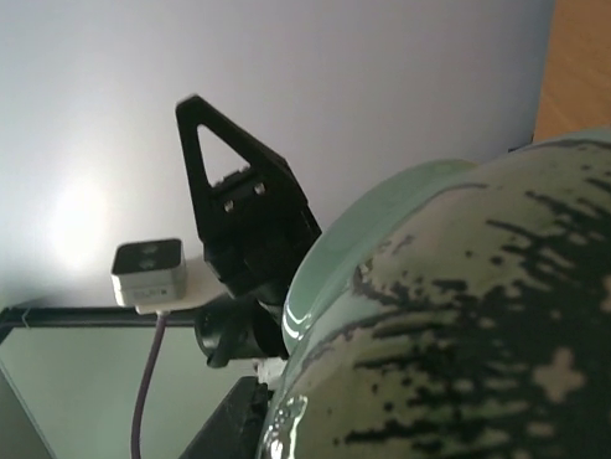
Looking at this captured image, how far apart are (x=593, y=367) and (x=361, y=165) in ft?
2.185

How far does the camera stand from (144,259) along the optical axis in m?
0.303

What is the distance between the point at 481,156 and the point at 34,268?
0.804 meters

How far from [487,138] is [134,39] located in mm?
491

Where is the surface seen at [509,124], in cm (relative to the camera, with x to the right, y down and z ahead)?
(27.3, -14.0, 64.7)

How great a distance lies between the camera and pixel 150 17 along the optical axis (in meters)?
0.615

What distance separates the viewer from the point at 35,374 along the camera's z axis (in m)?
1.205

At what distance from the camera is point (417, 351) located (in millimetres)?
61

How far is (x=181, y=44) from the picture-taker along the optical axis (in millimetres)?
630

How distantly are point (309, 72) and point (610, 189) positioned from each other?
608 mm

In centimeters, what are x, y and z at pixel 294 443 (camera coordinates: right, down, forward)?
(-0.1, 2.8, 6.3)

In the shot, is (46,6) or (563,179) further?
(46,6)

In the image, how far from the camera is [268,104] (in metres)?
0.666

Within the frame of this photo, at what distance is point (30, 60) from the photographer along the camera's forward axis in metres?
0.663

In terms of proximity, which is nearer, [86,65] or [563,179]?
[563,179]

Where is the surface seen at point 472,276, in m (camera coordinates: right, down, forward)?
(0.022, 0.006, 0.064)

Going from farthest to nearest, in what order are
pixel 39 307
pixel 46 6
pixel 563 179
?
1. pixel 39 307
2. pixel 46 6
3. pixel 563 179

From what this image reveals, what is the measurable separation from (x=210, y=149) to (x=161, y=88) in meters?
0.107

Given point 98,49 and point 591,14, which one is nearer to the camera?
point 591,14

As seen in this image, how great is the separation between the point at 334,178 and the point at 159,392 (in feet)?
2.472

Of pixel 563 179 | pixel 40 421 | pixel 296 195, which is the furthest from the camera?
pixel 40 421

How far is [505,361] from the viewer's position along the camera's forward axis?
55mm

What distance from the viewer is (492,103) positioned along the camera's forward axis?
63.2 cm
